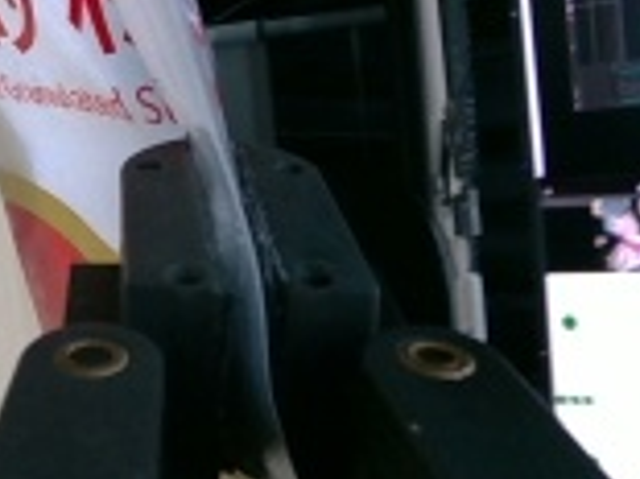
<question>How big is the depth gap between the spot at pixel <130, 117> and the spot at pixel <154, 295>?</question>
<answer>1.7 inches</answer>
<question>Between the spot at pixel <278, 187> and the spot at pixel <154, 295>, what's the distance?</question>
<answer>1.0 inches</answer>
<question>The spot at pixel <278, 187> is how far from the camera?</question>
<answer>3.9 inches</answer>
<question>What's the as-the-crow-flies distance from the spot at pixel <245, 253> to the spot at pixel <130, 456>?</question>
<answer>1.2 inches</answer>
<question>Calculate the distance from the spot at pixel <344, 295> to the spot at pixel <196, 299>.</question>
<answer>0.5 inches</answer>
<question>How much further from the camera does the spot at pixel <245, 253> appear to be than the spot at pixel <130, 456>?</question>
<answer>1.1 inches</answer>
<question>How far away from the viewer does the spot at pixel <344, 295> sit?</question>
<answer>3.1 inches</answer>
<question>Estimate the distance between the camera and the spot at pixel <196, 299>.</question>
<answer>3.1 inches</answer>
